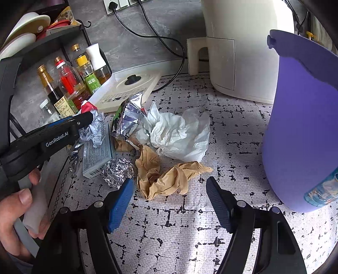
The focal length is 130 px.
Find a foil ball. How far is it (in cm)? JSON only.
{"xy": [118, 171], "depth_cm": 15.5}
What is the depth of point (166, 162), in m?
0.189
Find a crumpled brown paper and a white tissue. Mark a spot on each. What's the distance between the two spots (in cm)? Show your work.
Crumpled brown paper: at (165, 177), depth: about 13.7 cm
White tissue: at (179, 135), depth: about 18.2 cm
Difference in the image plane: about 5.2 cm
Depth difference = 18.2 - 13.7 = 4.5 cm
Straight-line distance = sqrt(difference in the image plane^2 + depth difference^2) = sqrt(5.2^2 + 4.5^2) = 6.9 cm
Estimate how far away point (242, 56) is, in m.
0.165
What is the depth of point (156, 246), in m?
0.115
